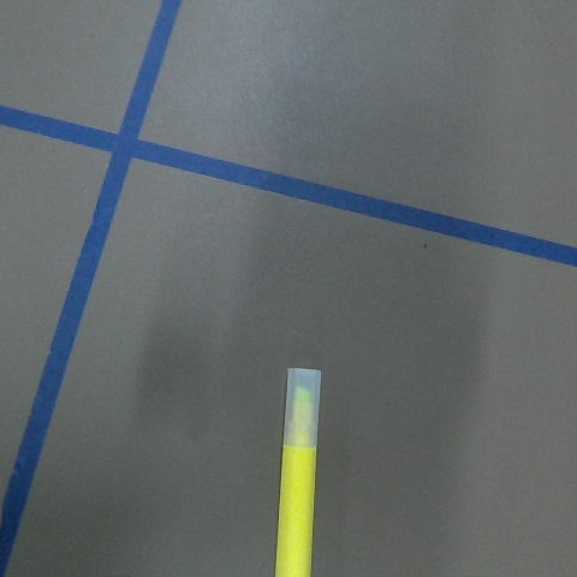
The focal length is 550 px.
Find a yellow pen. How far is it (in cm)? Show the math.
Location: (302, 402)
Edges: (281, 471), (314, 473)
Size in pixels = sqrt((314 - 281)^2 + (473 - 471)^2) = 33 px
Real size ≈ 1.5 cm
Distance = focal length * real size / size in pixels = 550 * 1.5 / 33 = 25.0 cm
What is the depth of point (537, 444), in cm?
25.9
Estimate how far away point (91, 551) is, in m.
0.240
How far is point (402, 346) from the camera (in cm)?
26.1
